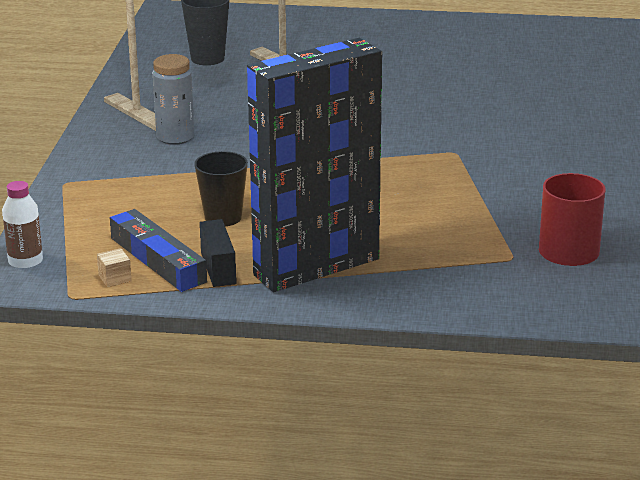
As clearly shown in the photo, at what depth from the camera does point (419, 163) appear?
101.51 inches

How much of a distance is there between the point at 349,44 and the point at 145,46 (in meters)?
0.93

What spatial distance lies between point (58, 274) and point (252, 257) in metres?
0.28

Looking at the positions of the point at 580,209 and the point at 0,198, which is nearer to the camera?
the point at 580,209

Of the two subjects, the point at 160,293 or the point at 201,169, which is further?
the point at 201,169

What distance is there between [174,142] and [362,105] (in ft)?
1.82

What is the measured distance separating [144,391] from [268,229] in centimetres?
119.0

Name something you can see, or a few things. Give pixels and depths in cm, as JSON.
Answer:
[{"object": "cup", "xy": [222, 185], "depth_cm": 235.2}]

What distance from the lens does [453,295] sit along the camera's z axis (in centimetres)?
222.3

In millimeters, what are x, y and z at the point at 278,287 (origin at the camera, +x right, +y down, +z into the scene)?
(-58, 66, 2229)

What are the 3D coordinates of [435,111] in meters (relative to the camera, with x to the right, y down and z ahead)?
(0.200, -0.222, 2.757)

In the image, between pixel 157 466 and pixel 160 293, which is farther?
pixel 157 466

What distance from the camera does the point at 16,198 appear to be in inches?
88.64

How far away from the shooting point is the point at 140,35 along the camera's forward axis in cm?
306.9

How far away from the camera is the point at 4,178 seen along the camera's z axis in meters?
4.14

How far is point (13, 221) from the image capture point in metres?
2.26

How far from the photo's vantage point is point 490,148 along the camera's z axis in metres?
2.63

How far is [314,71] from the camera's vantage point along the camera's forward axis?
2.10 meters
